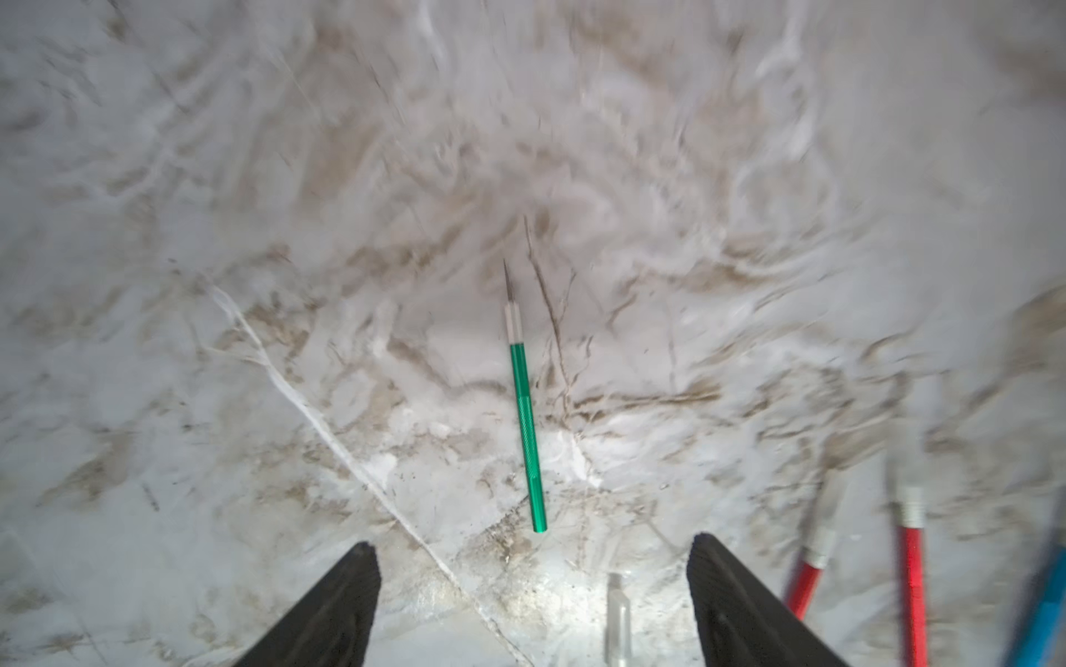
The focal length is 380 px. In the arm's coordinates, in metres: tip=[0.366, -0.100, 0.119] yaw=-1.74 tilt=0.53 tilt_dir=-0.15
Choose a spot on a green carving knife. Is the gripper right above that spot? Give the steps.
Green carving knife: at (528, 416)
Spot straight below the gripper: (529, 461)
Error right in the picture ≈ -0.001 m
Error up in the picture ≈ 0.022 m
Picture right, in the arm's axes = (cos(yaw), sin(yaw)) = (cos(-1.74), sin(-1.74)) = (-0.168, -0.986)
Picture up, in the arm's axes = (-sin(yaw), cos(yaw)) = (0.986, -0.168)
Move = error right · picture right + error up · picture up = -0.001 · (-0.168, -0.986) + 0.022 · (0.986, -0.168) = (0.022, -0.003) m
Target = tip + move = (0.366, -0.100) + (0.022, -0.003) = (0.388, -0.103) m
Distance to move = √(0.022² + (-0.003)²) = 0.022 m
Lined up (within 0.02 m)? 0.022 ≥ 0.02, so no
